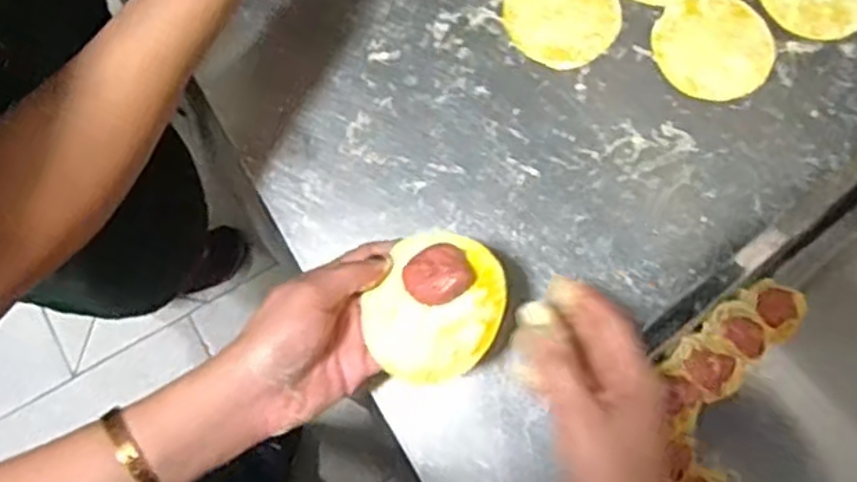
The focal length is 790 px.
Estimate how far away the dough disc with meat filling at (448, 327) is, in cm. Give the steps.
Opposite edges: (432, 229), (431, 384)
True span: about 8.5 cm
Span in pixels = sqrt((432 - 431)^2 + (384 - 229)^2) = 155 px
Distance from the camera = focal length * true span / span in pixels = 790 * 8.5 / 155 = 43.3 cm
